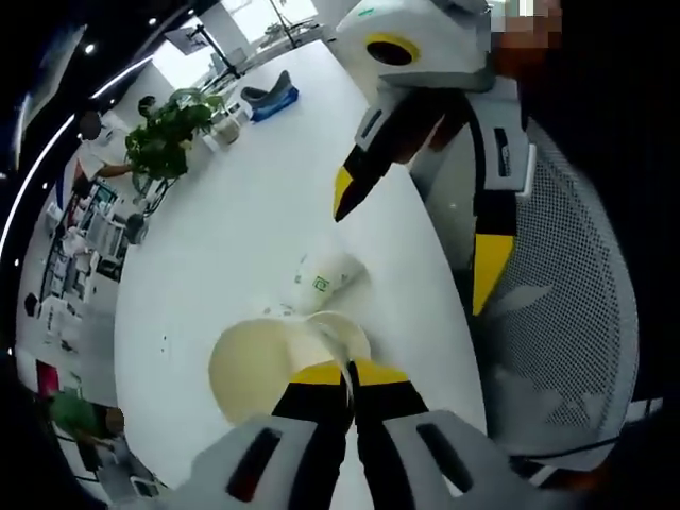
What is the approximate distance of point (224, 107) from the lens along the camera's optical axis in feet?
1.819

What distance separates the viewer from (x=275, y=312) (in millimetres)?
249

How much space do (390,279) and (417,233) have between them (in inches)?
2.89

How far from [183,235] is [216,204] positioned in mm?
138

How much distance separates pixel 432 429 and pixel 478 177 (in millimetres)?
111

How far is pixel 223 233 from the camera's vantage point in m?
0.423

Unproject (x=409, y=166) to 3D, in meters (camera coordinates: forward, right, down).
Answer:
(0.337, 0.104, -0.144)

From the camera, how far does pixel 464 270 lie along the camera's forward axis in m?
0.260

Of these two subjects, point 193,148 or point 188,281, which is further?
point 193,148

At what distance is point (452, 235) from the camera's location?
28.3cm

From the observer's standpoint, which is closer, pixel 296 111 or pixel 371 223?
pixel 371 223

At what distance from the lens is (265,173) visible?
0.455 metres

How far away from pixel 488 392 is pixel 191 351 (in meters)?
0.497

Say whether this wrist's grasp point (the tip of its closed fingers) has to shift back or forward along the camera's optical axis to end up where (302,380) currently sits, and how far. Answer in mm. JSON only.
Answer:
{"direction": "back", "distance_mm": 40}

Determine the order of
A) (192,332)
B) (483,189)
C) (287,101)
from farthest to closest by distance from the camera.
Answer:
(287,101) → (192,332) → (483,189)

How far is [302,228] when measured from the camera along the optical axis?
35.5 centimetres

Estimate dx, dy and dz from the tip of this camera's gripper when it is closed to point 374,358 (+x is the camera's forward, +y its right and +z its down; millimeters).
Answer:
(123, 37, 74)

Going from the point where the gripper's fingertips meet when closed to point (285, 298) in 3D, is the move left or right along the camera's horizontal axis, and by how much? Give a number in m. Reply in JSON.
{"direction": "left", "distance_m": 0.071}

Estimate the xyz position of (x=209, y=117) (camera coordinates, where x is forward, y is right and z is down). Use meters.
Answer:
(0.506, -0.421, -0.425)

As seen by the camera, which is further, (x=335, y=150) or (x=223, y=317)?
(x=335, y=150)

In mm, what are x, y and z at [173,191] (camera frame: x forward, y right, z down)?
(649, -657, -239)

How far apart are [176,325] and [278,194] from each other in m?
0.368

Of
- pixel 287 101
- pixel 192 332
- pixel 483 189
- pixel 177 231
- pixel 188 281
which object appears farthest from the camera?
pixel 287 101

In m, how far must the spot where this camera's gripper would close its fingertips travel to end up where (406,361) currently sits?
0.153

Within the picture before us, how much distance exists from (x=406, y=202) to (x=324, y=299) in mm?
180

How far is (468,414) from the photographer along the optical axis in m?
0.183

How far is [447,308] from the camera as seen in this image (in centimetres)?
24.3
